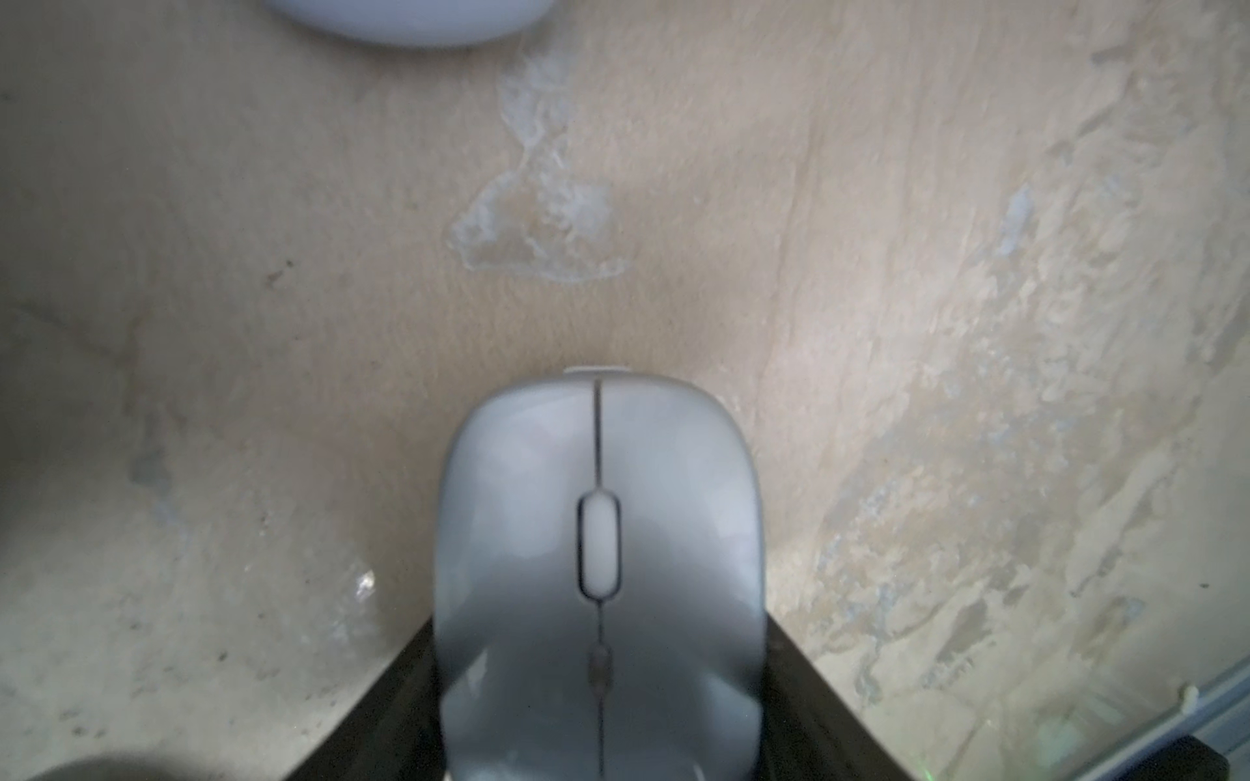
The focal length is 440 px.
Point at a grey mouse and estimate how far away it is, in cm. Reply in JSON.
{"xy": [601, 619], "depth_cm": 6.7}
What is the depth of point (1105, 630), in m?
0.147
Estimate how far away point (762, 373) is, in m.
0.091
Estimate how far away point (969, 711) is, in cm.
14.0
